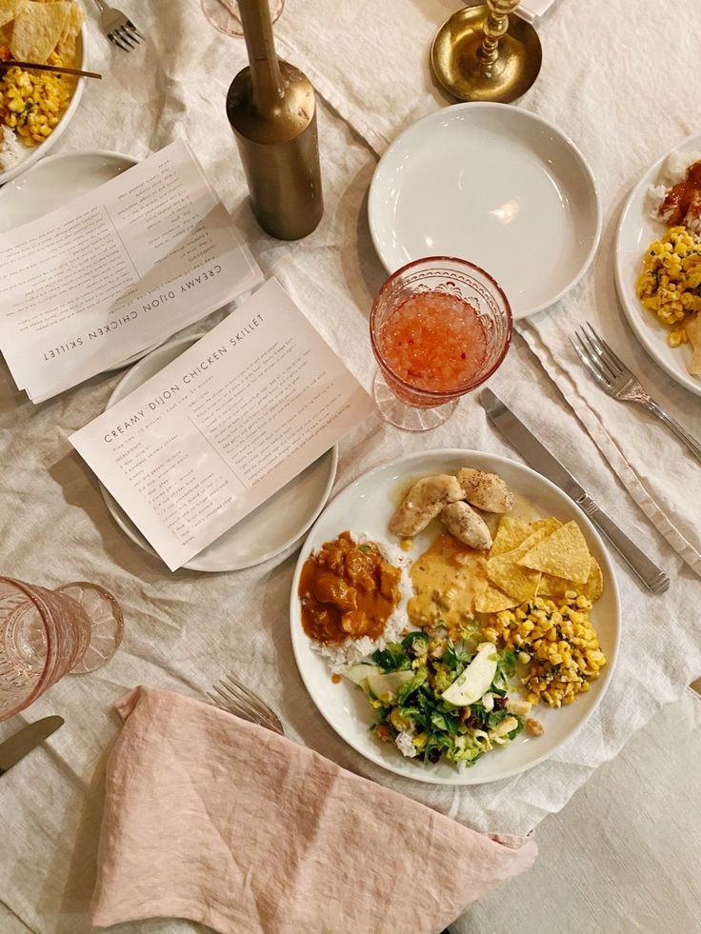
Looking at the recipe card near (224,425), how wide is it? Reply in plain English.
It's about 0.133 m across.
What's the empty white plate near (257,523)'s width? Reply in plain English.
Around 0.191 m across.
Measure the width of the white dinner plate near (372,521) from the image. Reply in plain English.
About 0.263 m.
